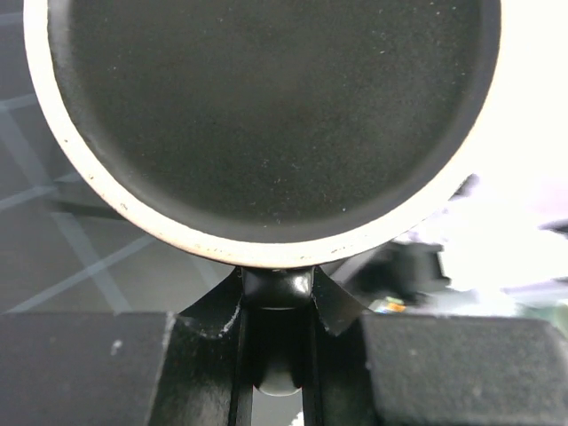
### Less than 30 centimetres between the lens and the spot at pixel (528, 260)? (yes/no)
No

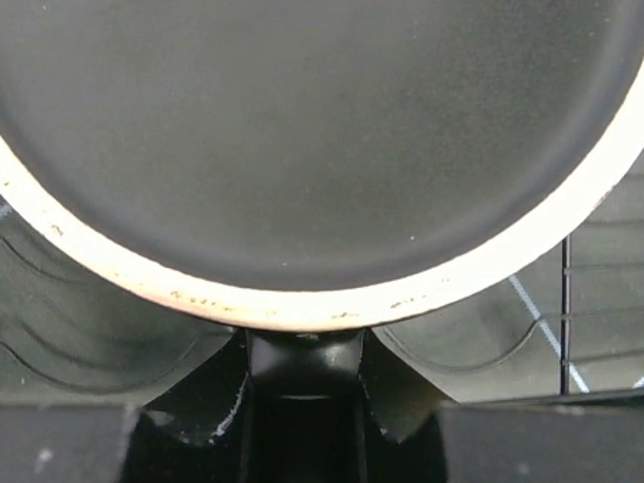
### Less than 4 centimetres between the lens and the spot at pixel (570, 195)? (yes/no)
No

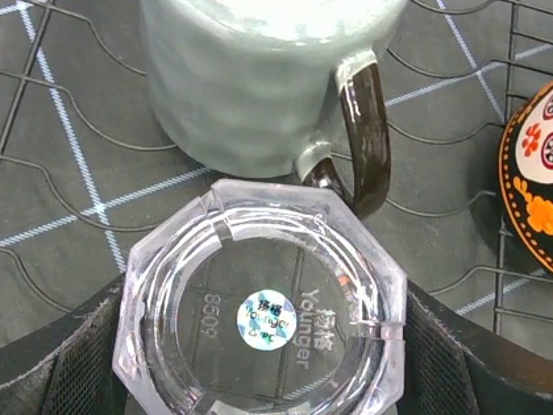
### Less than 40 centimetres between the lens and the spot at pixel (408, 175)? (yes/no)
Yes

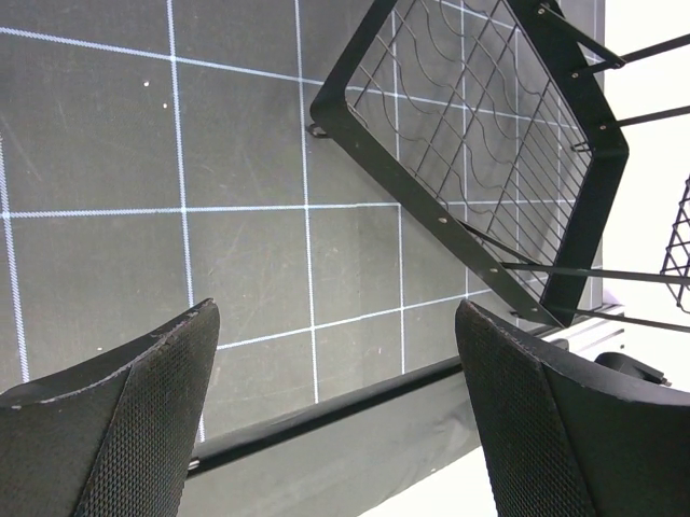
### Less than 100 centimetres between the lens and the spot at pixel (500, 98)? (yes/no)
Yes

